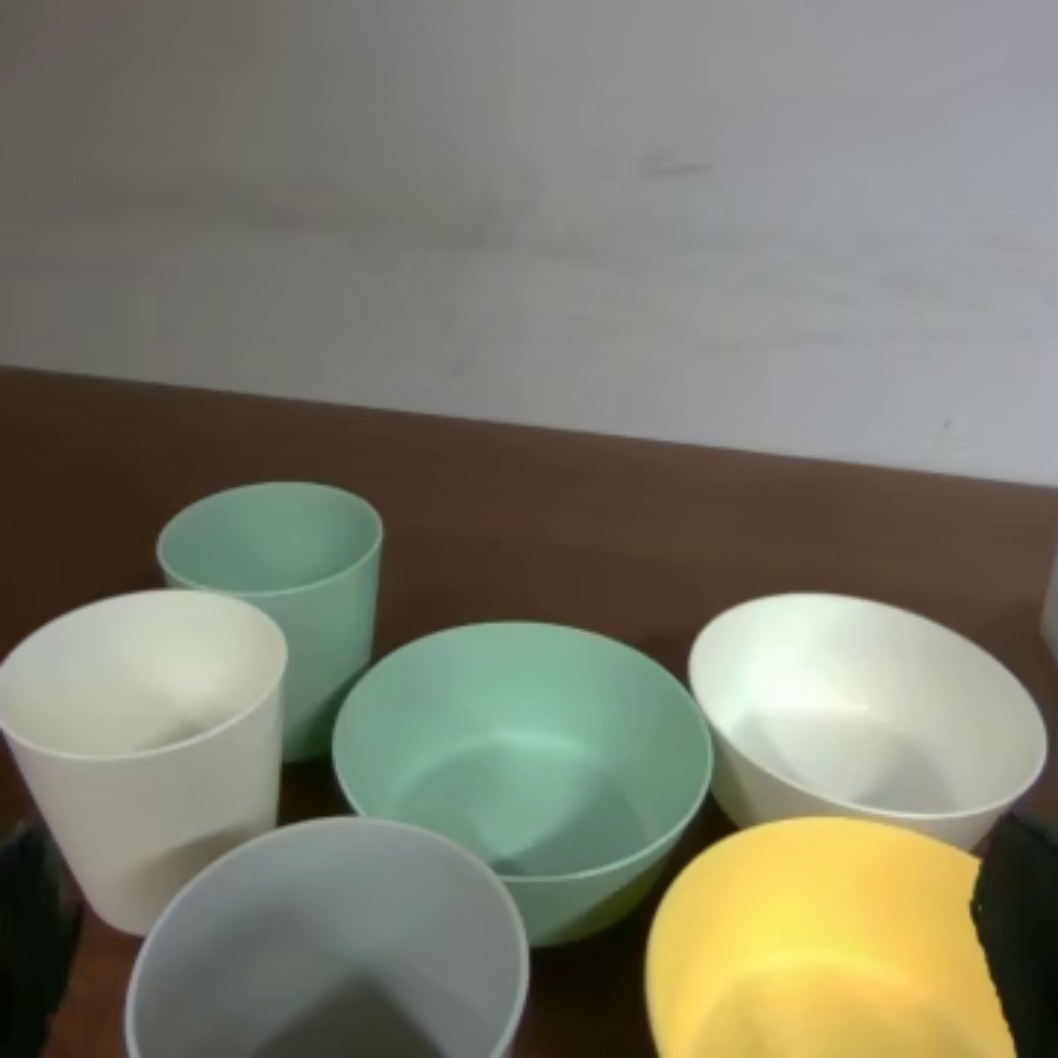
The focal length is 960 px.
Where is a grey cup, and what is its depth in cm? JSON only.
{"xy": [339, 941], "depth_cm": 22.9}
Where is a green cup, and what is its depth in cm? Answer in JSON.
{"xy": [274, 545], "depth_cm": 37.3}
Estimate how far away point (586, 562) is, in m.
0.493
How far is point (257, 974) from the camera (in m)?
0.221
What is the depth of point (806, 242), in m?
0.560
